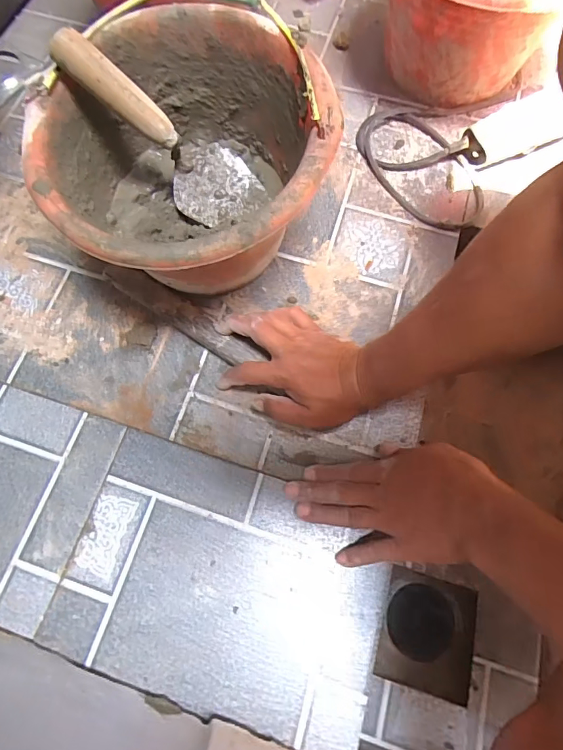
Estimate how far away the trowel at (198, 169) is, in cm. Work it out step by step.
Edges: (57, 32), (242, 217)
Actual size ≈ 26.4 cm
Apparent size = √((242 - 57)² + (217 - 32)²) = 262 px
Focal length ≈ 450 px
Depth = focal length × actual size / apparent size = 450 × 26.4 / 262 = 45.3 cm
